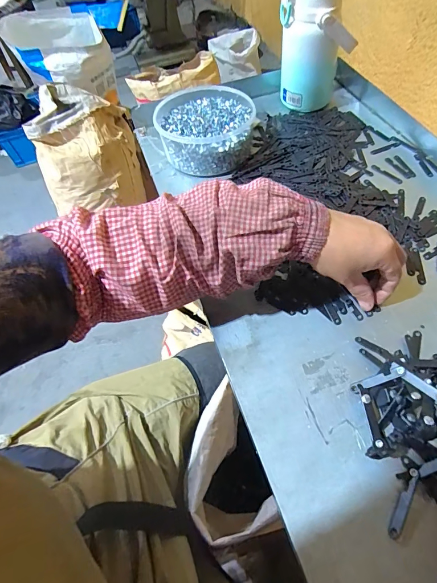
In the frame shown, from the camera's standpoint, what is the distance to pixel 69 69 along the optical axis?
49.48 inches

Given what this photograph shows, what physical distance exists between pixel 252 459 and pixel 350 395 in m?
0.711

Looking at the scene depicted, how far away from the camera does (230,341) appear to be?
36.9 centimetres

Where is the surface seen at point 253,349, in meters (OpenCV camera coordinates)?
(0.038, 0.059, 0.363)

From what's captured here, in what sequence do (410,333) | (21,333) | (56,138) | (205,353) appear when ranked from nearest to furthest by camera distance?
(21,333) → (410,333) → (205,353) → (56,138)

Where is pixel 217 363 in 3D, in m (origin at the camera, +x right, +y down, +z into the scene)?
(0.000, 0.132, 0.657)

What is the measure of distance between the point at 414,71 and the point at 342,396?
4.998 feet

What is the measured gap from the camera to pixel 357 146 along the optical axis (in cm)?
52.6

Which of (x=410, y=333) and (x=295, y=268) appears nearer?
(x=410, y=333)

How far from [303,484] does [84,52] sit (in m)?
1.530

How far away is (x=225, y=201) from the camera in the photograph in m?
0.310

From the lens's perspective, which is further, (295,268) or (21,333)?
(295,268)

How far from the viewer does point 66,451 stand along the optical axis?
1.604 ft

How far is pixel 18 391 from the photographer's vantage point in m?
1.246

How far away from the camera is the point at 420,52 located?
1.230m

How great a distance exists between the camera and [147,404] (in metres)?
0.584

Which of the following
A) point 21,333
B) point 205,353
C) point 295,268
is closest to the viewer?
point 21,333

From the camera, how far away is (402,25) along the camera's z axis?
127.1 centimetres

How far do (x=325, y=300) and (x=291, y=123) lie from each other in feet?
1.190

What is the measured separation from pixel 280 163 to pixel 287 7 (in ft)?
0.743

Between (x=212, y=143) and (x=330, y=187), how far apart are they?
17.7 cm

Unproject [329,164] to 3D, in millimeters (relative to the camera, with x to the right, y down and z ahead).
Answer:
(168, -192, 499)

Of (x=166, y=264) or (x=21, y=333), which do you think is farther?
(x=166, y=264)
